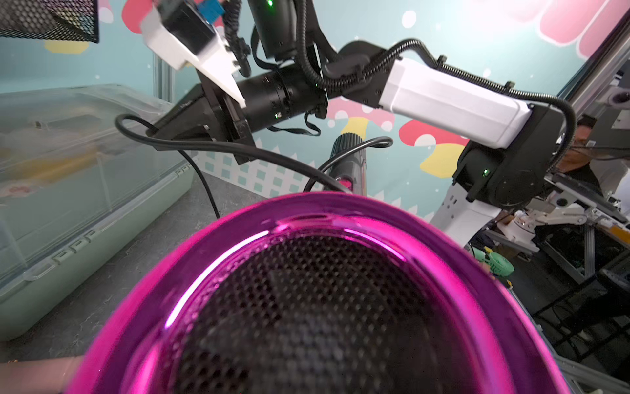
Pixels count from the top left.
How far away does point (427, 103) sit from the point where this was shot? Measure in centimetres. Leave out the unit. 26.6
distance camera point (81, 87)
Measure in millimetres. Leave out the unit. 426
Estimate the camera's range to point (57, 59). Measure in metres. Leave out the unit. 0.411
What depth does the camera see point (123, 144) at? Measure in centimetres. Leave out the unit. 36.5
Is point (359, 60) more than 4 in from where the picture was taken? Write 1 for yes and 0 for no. 1
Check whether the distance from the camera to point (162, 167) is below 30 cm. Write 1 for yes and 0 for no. 0
